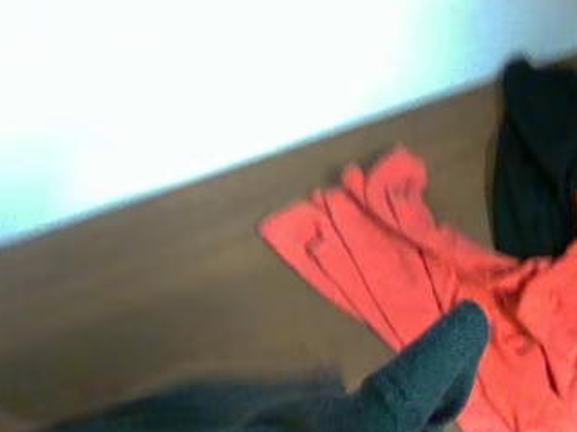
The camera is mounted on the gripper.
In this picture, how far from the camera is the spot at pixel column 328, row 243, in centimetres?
65
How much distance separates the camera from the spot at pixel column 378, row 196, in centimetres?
66
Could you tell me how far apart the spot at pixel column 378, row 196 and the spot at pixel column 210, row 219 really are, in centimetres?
20
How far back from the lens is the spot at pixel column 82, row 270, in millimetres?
723
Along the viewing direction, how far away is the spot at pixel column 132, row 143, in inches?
27
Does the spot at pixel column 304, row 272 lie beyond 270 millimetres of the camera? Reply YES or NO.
YES
